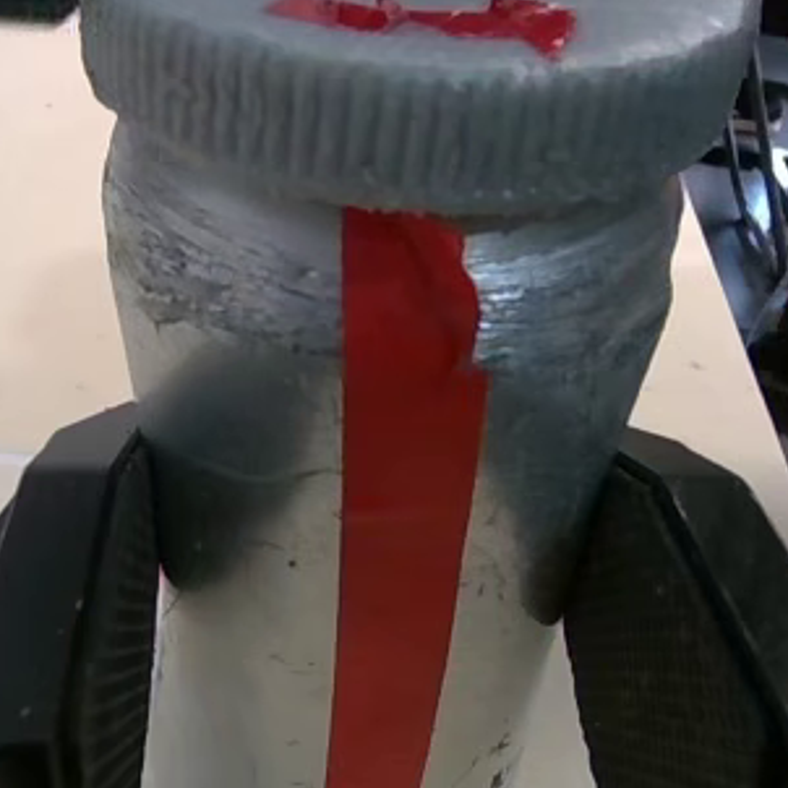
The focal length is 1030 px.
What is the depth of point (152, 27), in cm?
6.2
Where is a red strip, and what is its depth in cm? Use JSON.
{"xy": [416, 390], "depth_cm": 6.7}
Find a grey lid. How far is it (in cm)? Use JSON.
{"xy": [416, 116], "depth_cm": 5.8}
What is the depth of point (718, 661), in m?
0.07
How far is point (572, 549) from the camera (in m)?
0.08
